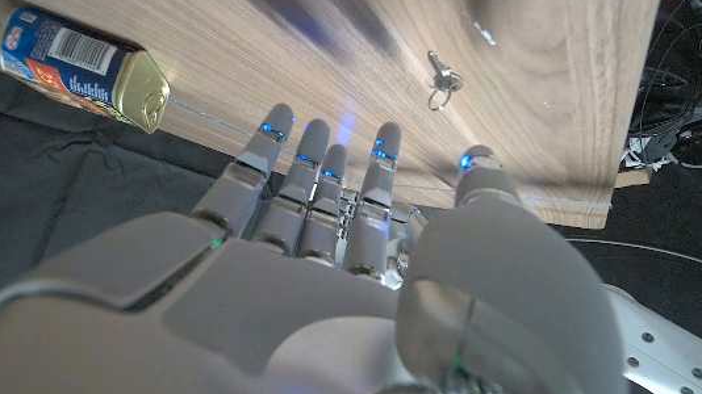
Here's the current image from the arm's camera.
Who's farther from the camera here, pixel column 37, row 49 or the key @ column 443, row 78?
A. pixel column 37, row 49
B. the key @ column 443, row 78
A.
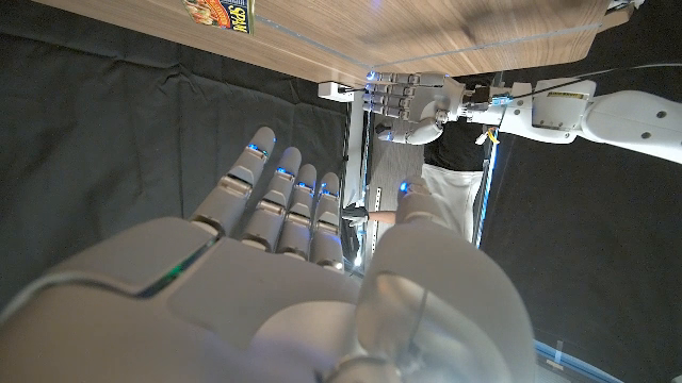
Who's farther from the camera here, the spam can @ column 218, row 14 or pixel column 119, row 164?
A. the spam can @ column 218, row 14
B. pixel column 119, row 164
B.
